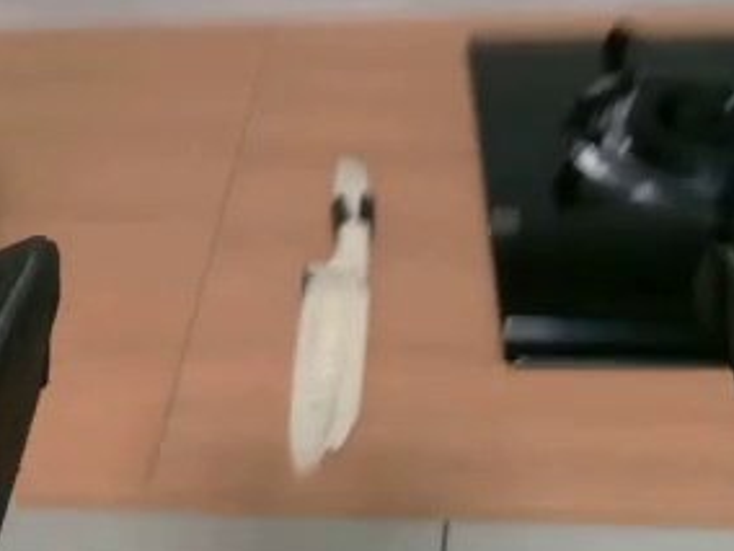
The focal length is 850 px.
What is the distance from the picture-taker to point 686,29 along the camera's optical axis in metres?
0.83

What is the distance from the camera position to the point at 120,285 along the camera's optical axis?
1.793 ft

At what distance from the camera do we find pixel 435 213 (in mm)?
602

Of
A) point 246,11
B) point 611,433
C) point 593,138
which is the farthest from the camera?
point 246,11

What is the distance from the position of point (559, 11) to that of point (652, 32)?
9.2 centimetres

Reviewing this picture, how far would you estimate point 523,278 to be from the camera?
1.799 feet

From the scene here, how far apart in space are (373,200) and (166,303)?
6.45 inches

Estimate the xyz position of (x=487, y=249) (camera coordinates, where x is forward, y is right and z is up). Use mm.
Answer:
(574, 79, 18)

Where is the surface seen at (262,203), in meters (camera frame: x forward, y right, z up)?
(0.611, -0.077, 0.053)

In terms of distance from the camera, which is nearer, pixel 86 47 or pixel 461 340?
pixel 461 340

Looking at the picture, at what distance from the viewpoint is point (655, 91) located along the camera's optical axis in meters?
0.68

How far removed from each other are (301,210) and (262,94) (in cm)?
16.9

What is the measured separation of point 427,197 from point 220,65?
0.874ft

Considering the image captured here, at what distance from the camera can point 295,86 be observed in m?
0.73

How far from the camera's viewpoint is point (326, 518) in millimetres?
428

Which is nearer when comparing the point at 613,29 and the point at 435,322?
the point at 435,322

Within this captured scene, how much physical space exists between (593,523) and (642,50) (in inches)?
19.21

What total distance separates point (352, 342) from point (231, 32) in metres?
0.44

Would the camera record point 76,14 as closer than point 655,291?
No

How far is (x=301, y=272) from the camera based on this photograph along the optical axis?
556 millimetres

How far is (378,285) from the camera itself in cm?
54.7

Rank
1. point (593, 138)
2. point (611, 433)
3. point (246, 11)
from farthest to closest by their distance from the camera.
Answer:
point (246, 11) > point (593, 138) > point (611, 433)

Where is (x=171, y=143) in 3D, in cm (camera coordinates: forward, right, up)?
(66.9, -15.7, 10.6)
